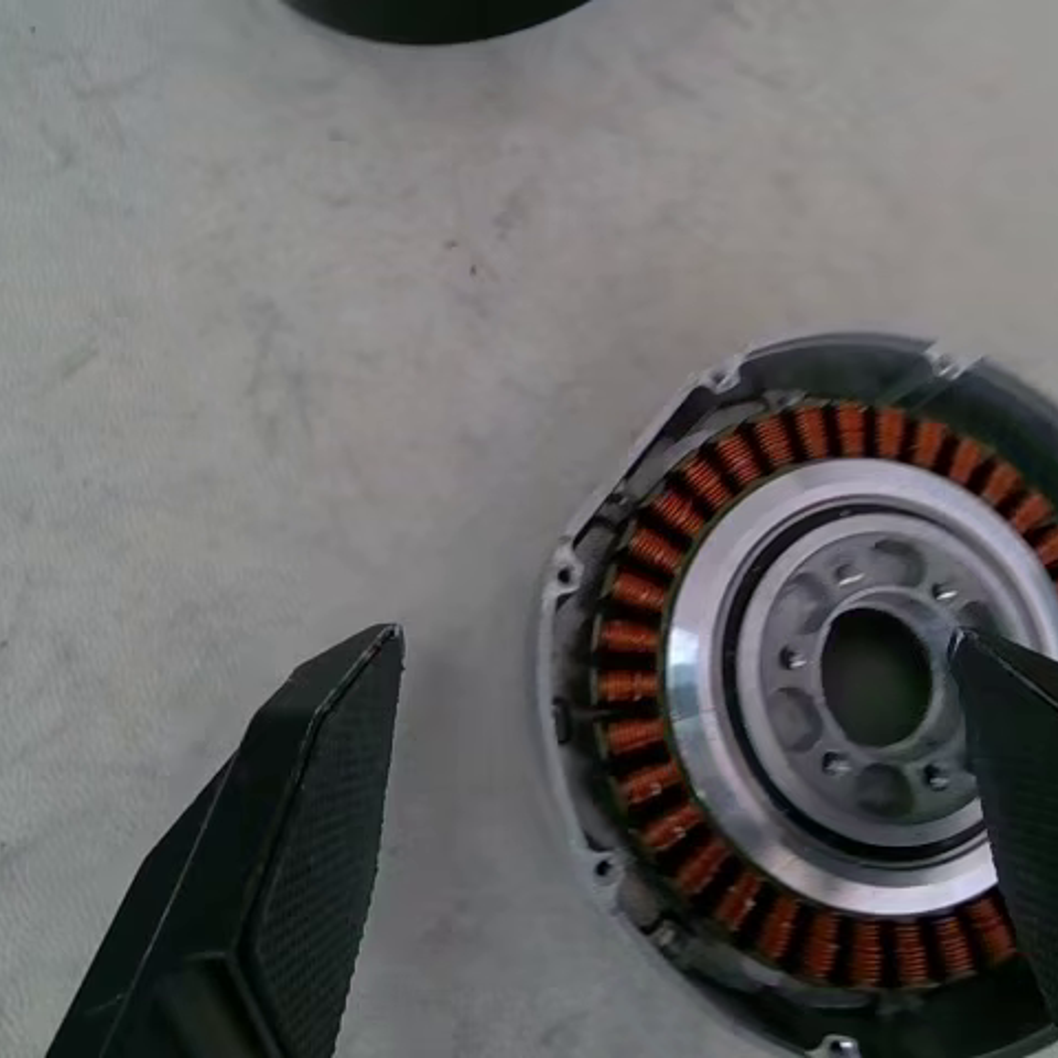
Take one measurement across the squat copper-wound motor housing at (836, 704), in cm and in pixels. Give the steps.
True size ≈ 9.7 cm
Opposite edges: (723, 1010), (964, 363)
Size in the image = √((964 - 723)² + (1010 - 363)²) = 690 px
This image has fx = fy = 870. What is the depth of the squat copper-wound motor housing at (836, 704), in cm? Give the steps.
Depth = focal length · true size / size in the image = 870 · 9.7 / 690 = 12.2 cm
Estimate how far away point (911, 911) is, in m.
0.11
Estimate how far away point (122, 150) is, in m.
0.14
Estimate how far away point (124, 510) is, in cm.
12.1
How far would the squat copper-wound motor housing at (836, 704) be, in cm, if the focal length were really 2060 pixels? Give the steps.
Depth = focal length · true size / size in the image = 2060 · 9.7 / 690 = 29.0 cm
